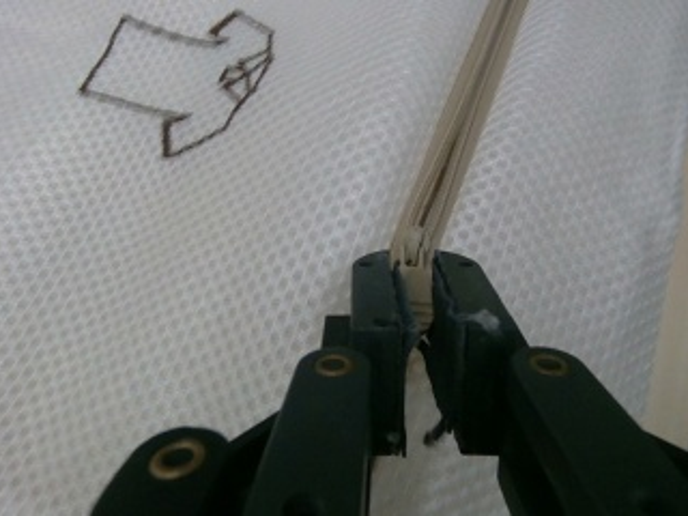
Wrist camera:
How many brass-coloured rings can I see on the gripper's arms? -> Three rings
What's the distance to the strip located at 463,138 from the camera position? Give it in m. -> 0.138
What's the spatial distance between point 248,177 and the strip located at 463,138? Give it in m. -> 0.069
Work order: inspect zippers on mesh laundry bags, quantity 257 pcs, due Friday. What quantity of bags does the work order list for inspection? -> 257 pcs
Find the distance between point 532,381 and point 24,74. Give it in m. -> 0.195
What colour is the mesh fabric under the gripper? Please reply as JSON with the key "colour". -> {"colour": "white"}
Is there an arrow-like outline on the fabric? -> Yes, there is a dark outline shaped like an arrow on the fabric.
